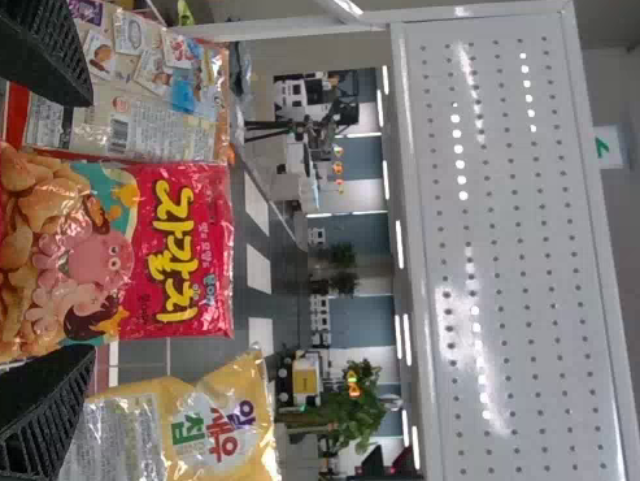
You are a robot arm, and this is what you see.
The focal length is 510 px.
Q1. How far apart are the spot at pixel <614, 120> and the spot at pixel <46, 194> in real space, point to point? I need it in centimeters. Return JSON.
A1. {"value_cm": 287.5}

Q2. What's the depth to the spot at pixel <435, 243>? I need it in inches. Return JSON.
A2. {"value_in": 19.7}

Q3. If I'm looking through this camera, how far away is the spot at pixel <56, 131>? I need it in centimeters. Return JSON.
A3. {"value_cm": 42.1}

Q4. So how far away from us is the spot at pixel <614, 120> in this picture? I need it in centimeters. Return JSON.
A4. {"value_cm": 262.8}

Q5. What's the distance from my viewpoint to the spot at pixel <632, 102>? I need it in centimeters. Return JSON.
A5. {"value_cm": 256.9}

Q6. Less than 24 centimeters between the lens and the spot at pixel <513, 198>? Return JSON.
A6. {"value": false}

